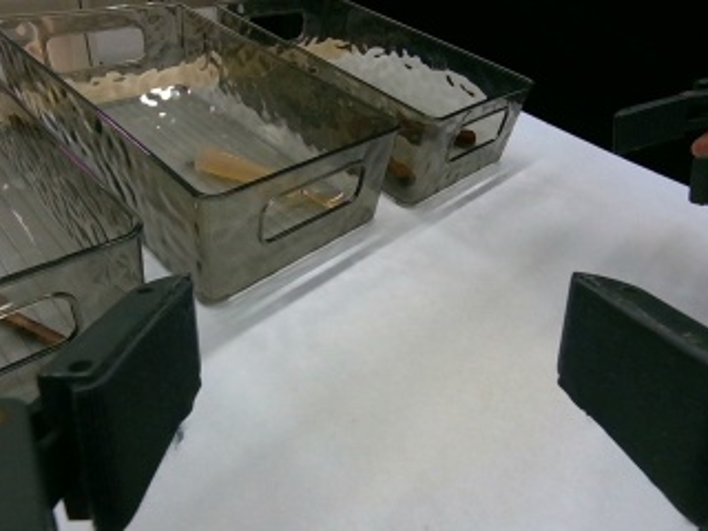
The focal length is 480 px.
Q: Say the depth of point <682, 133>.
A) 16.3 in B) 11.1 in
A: B
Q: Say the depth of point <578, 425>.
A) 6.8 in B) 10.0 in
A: B
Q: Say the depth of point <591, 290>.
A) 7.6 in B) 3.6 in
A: B
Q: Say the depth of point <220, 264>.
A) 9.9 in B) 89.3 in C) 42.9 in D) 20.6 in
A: A
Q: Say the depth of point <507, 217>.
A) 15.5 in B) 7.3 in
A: A
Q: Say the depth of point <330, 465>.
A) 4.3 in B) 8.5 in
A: B
